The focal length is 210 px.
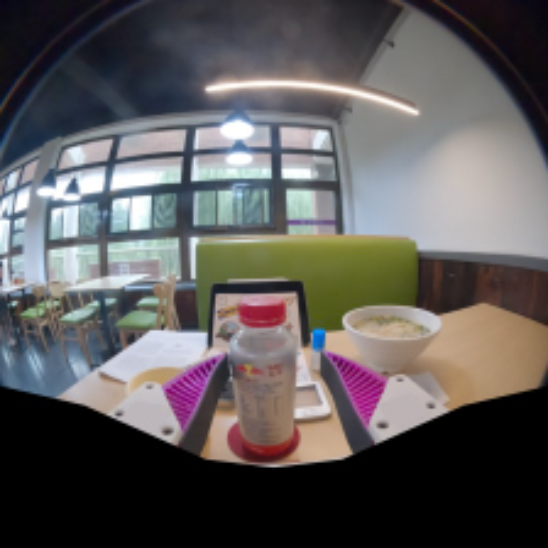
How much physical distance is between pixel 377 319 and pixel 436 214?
123.7cm

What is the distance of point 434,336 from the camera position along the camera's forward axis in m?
0.260

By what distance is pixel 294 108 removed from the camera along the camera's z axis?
101.78 inches

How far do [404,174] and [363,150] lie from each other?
0.952 m

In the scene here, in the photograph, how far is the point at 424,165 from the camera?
1122 mm

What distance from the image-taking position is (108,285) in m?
1.593

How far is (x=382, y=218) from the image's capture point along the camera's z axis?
195.8cm

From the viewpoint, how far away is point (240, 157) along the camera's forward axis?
2.088 metres

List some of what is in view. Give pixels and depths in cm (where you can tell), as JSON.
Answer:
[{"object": "white bowl", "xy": [390, 333]}, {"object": "small tablet", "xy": [304, 395], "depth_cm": 29.2}, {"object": "clear plastic bottle", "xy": [262, 373]}, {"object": "long light strip", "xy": [341, 89]}, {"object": "table", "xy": [490, 348]}]

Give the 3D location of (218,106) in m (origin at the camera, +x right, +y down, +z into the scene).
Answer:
(-0.853, -2.517, 2.397)

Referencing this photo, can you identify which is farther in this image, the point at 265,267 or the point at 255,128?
the point at 255,128

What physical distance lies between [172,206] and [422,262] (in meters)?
2.962

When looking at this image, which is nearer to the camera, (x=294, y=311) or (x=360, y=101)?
(x=294, y=311)

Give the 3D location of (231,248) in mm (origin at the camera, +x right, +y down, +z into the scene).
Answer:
(-225, -125, 1068)

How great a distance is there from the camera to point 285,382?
142mm

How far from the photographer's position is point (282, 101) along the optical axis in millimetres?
2384

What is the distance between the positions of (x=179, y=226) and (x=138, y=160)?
132.8 cm

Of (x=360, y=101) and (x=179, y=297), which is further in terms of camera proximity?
(x=179, y=297)
